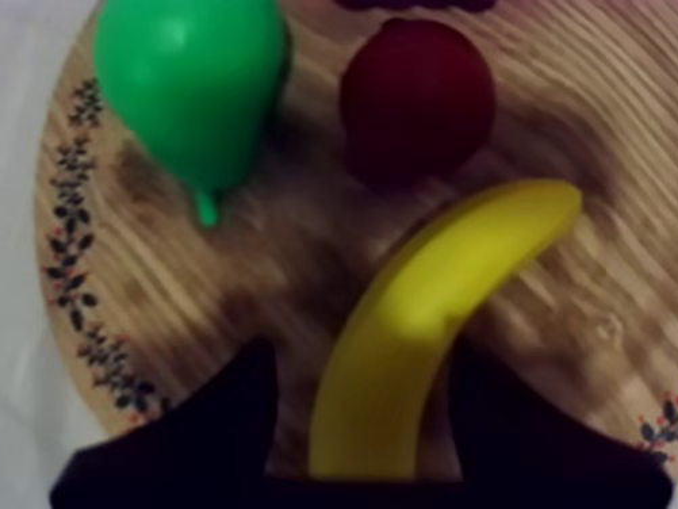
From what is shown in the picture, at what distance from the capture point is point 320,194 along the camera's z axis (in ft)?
0.599

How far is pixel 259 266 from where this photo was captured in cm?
18.5

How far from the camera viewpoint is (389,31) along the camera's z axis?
141 millimetres

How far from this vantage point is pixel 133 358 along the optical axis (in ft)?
0.610

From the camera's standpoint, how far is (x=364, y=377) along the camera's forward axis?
144mm

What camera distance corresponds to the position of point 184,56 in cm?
13.9

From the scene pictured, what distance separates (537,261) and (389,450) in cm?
8.1

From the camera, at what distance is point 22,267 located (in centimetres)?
20.1

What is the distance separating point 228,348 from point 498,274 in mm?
98

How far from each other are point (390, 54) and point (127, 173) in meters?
0.111

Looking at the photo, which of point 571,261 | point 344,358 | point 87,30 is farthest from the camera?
point 87,30

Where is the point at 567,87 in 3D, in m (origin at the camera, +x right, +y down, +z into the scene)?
(0.081, -0.061, 0.170)

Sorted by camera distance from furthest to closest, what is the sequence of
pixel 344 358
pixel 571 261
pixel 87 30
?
1. pixel 87 30
2. pixel 571 261
3. pixel 344 358

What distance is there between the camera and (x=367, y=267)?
0.180 m

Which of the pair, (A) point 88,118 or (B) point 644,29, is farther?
(A) point 88,118

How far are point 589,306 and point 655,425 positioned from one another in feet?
0.173

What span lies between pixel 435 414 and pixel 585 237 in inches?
3.19

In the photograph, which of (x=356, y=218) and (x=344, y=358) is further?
(x=356, y=218)

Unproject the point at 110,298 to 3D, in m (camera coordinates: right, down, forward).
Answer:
(-0.088, 0.017, 0.188)

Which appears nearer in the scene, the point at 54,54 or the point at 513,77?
the point at 513,77

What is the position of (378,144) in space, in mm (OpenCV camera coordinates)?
(11, -32, 150)

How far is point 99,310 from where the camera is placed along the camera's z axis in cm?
18.8
